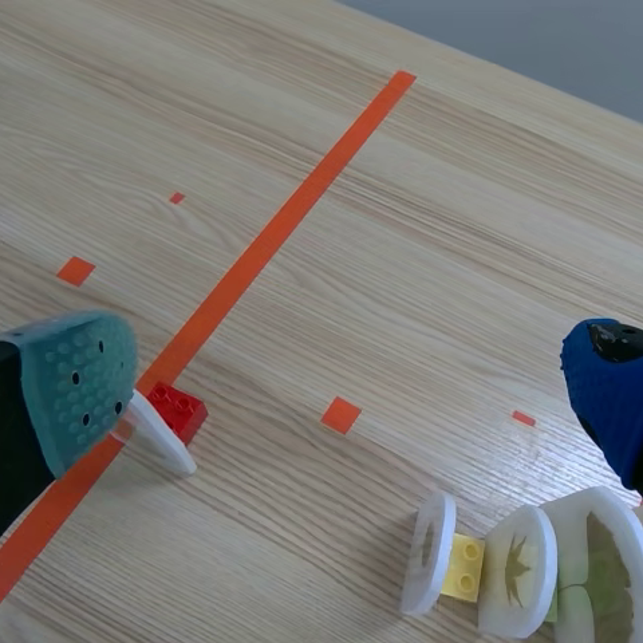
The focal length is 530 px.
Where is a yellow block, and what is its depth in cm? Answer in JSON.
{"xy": [461, 583], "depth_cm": 28.1}
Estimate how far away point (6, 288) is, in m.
0.357
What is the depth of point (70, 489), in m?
0.301
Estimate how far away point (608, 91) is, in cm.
128.1
